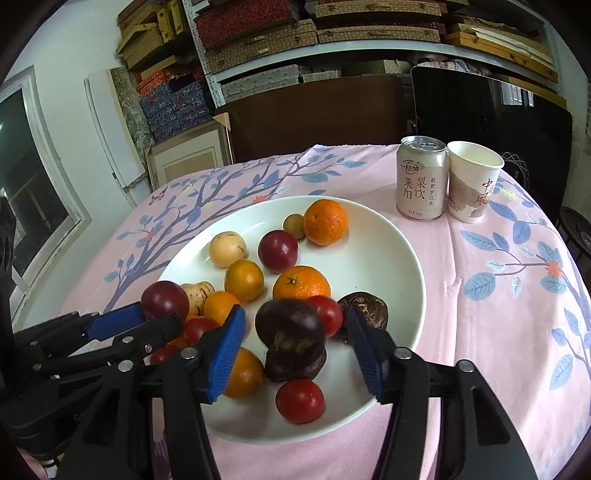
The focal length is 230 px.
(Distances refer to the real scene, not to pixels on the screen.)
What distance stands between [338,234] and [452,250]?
124 millimetres

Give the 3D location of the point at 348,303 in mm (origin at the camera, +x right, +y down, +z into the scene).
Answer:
(37, 37, 157)

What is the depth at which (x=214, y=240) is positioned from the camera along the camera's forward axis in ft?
0.78

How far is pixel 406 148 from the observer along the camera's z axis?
20.5cm

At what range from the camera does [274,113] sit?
2.952 feet

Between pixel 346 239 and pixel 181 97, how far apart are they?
4.432 feet

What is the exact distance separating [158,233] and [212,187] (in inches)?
5.80

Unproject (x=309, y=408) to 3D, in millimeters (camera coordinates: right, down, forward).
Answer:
(7, 84, 101)

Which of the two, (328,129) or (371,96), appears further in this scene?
(328,129)

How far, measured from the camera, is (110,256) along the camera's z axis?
0.35 m

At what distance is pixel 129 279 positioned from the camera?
28.8 centimetres

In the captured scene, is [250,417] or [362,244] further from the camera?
[362,244]

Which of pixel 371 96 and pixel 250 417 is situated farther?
pixel 371 96

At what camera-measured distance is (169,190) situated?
50.9 cm

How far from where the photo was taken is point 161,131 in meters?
1.13

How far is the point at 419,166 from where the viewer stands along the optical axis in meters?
0.20

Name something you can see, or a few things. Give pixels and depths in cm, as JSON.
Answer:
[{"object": "drink can", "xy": [421, 177], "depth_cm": 20.6}, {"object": "white plate", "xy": [399, 258], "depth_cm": 18.1}, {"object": "paper cup", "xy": [472, 181], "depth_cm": 17.9}, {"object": "dark purple fruit", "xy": [290, 325], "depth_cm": 11.9}]

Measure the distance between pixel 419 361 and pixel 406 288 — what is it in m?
0.10
